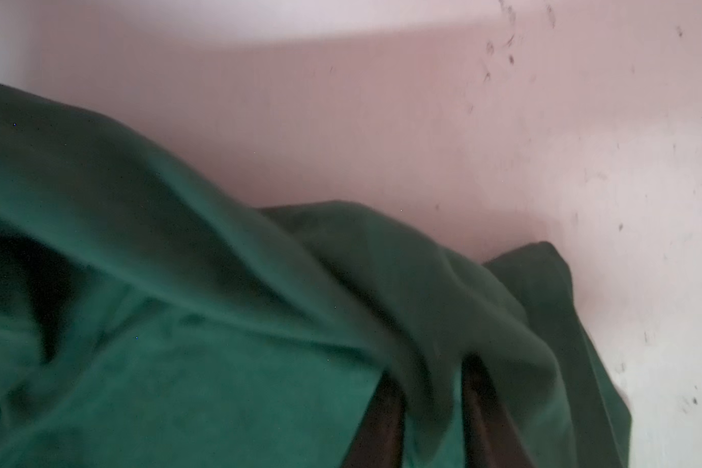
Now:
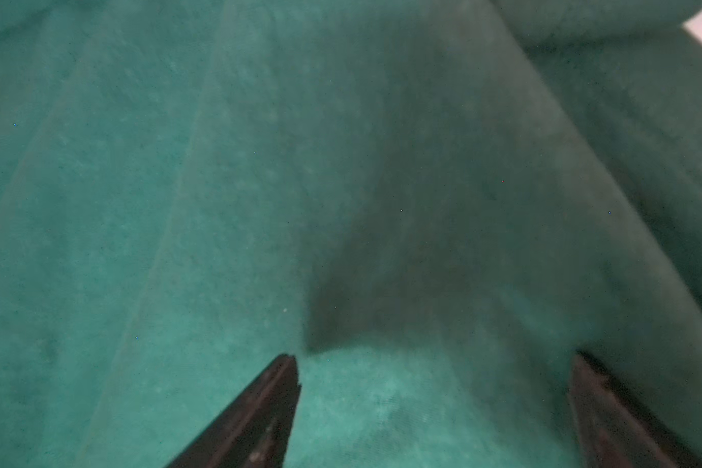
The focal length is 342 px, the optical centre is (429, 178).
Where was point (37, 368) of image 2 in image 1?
[236, 363]
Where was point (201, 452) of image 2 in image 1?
on the gripper
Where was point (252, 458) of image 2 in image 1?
on the gripper
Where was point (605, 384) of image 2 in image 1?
on the gripper
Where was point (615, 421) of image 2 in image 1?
on the gripper
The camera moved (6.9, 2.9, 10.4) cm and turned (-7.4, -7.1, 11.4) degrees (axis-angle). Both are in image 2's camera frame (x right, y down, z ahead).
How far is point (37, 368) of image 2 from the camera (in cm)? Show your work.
In image 1: (236, 363)
Lens distortion: small, but non-square pixels can throw off triangulation
Depth: about 11.8 cm
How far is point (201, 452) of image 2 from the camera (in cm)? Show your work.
In image 1: it moves with the camera, so can't triangulate
Depth: about 6.2 cm
